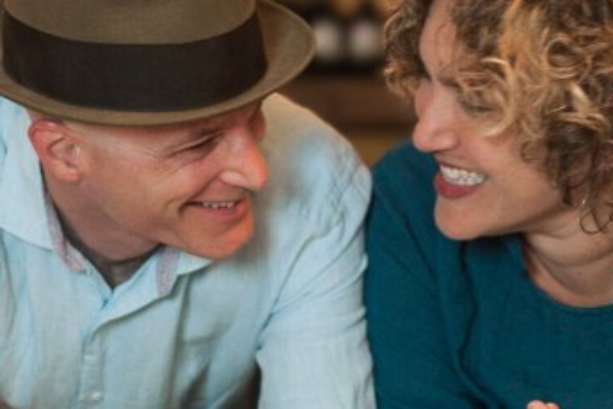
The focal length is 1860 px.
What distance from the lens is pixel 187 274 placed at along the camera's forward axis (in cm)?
198

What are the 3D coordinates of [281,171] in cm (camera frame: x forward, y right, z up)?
(201, -3, 4)

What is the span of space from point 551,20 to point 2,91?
52cm

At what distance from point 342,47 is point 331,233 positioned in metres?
2.27

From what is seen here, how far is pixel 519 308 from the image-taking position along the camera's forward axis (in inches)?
76.7

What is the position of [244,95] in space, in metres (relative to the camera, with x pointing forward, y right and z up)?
(1.78, -0.06, 0.10)

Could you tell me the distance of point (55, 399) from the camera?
2.03 m

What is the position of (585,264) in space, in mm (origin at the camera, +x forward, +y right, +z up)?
(1921, 290, -62)

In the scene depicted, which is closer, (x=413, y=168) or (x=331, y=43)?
(x=413, y=168)

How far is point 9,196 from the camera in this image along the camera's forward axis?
6.28 ft

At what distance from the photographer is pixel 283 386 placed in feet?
6.30

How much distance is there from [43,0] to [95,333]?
0.40 meters

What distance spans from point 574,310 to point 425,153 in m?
0.24

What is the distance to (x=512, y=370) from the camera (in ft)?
6.36

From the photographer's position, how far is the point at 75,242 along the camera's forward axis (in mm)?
1982

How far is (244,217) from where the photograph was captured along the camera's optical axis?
1845 mm

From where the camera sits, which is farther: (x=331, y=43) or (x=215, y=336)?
(x=331, y=43)

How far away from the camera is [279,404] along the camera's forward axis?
192 centimetres

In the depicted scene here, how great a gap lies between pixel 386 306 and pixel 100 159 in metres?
0.36

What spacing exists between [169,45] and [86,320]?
0.39m
